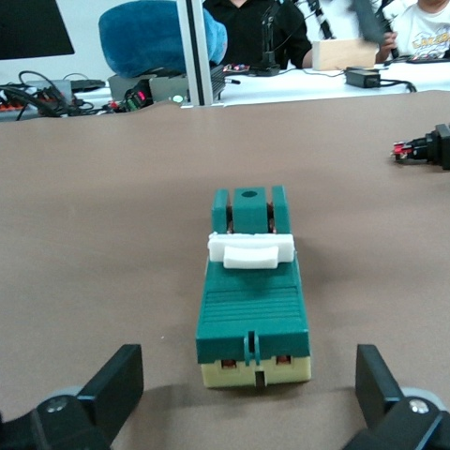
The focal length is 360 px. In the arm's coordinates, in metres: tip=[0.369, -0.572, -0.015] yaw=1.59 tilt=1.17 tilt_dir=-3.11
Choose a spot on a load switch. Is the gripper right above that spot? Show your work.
Load switch: pixel (253, 304)
Spot straight below the gripper: (249, 366)
Offset right in the image ≈ 0.004 m
Offset up in the image ≈ 0.005 m
Image right, in the arm's axes = (cos(yaw), sin(yaw)) = (cos(1.59), sin(1.59)) = (-0.019, 1.000)
Image up, in the arm's axes = (-sin(yaw), cos(yaw)) = (-1.000, -0.019)
Move = offset right × image right + offset up × image up = 0.004 × (-0.019, 1.000) + 0.005 × (-1.000, -0.019) = (-0.005, 0.004) m
Goal = tip + move = (0.369, -0.572) + (-0.005, 0.004) = (0.364, -0.568) m
Length of the move = √((-0.005)² + 0.004²) = 0.006 m
Lined up (within 0.02 m)? 0.006 < 0.02, so yes
